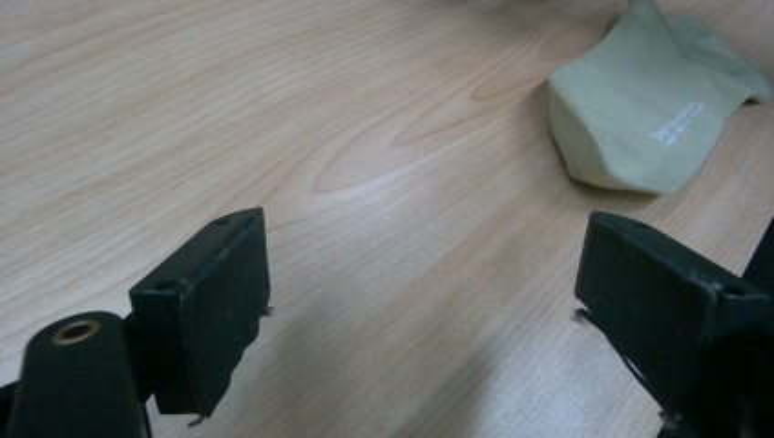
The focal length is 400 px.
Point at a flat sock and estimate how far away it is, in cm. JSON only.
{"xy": [643, 114], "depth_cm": 19.4}
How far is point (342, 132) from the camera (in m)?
0.16
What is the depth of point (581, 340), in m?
0.12
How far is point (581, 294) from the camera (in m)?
0.10
